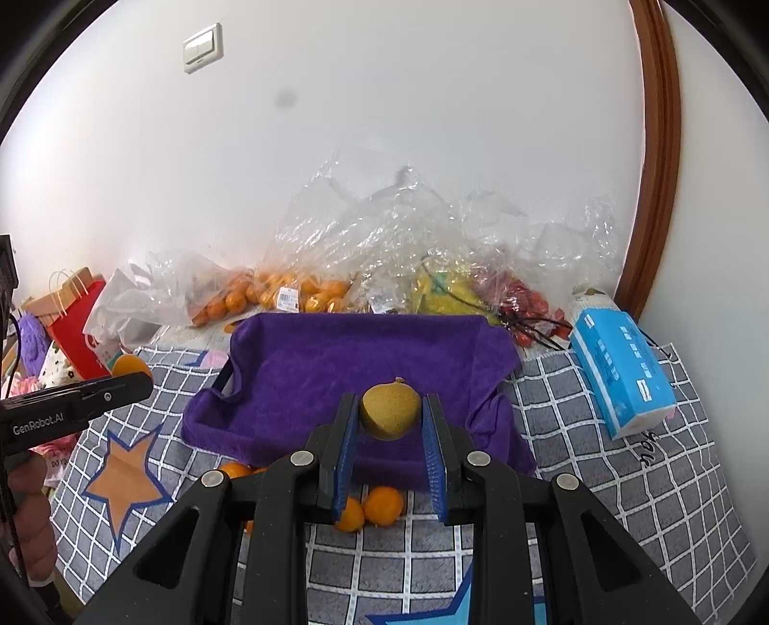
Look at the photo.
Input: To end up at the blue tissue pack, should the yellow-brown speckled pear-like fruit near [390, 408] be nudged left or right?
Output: right
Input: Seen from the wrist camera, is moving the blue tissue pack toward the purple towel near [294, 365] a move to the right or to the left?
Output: left
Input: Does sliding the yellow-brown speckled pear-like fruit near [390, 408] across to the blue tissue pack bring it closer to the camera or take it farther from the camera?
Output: farther
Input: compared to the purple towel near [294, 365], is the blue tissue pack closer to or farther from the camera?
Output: closer
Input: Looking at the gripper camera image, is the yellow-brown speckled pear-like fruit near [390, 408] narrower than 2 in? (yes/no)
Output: yes
